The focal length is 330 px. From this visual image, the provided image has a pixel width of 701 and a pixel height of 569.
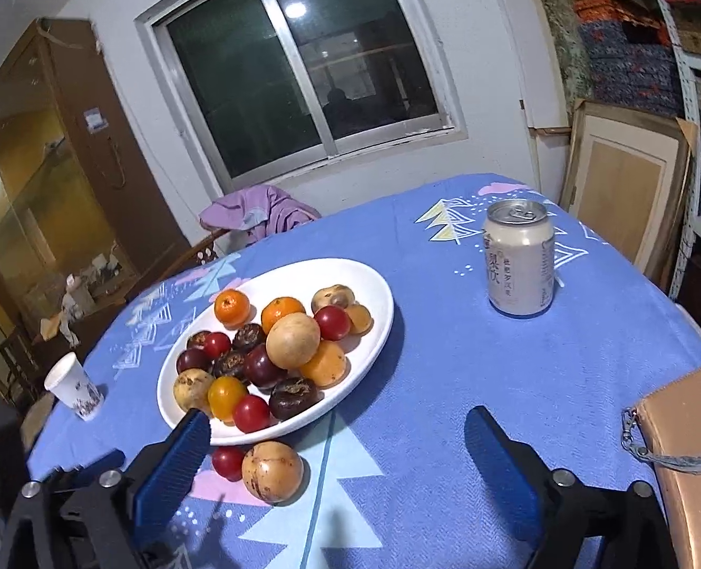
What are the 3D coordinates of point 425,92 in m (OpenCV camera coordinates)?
(0.334, -0.857, 1.234)

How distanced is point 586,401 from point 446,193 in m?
0.42

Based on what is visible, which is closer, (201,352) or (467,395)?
(467,395)

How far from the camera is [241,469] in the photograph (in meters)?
0.20

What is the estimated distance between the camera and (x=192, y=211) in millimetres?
1407

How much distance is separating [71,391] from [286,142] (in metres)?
1.36

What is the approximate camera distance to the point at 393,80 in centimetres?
121.8

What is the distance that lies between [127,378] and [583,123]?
1626mm

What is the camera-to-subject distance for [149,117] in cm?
114.3

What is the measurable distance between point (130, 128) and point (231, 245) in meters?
0.79

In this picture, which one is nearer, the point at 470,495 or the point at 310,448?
the point at 470,495

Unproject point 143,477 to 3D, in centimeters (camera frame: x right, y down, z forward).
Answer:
(-5.5, 4.9, 6.2)

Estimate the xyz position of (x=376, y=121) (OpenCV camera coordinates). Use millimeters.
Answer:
(120, -729, 1320)

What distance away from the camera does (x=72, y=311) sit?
3.514ft

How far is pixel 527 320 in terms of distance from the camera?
0.841ft

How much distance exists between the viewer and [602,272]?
0.26 metres

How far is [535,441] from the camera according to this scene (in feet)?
0.54

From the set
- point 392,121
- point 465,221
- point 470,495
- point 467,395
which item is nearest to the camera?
point 470,495

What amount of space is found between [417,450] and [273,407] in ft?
0.36

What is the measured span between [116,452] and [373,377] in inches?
9.46

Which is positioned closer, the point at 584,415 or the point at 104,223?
the point at 584,415

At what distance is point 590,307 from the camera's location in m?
0.24

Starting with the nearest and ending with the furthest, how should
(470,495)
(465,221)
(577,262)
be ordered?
(470,495), (577,262), (465,221)
